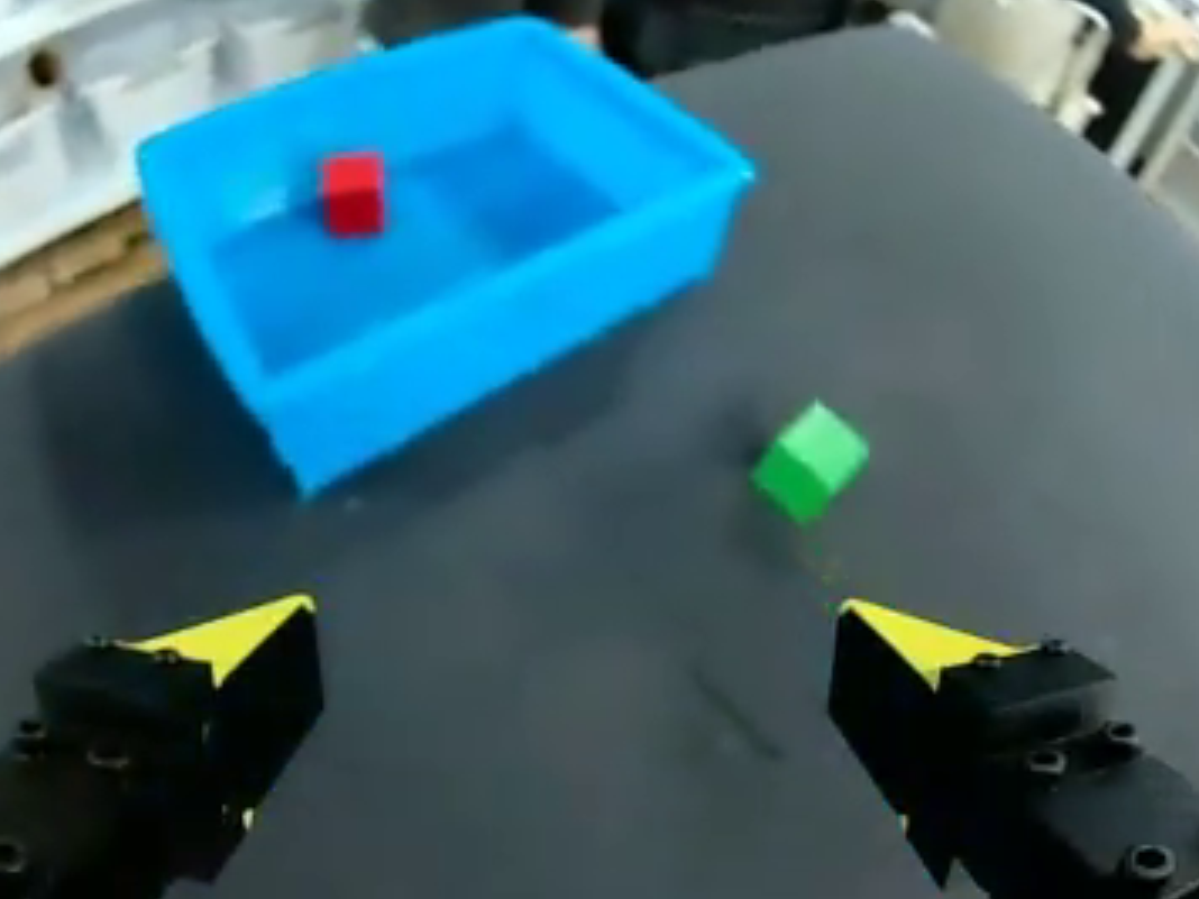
**Suppose the right side of the image were blacked out. Would the green cube located at [820, 452] be hidden?**
yes

**Which object has less sideways clearance from the picture's left border, the green cube located at [820, 452] or the red cube located at [355, 190]?**
the red cube

**If you rescaled a life-size picture of the blue plastic box located at [557, 196] to the real size of the green cube located at [820, 452], would it get smaller?**
yes

**Scrolling through this picture from its upper end, which of the green cube located at [820, 452] or the red cube located at [355, 190] do you come across first?**
the red cube

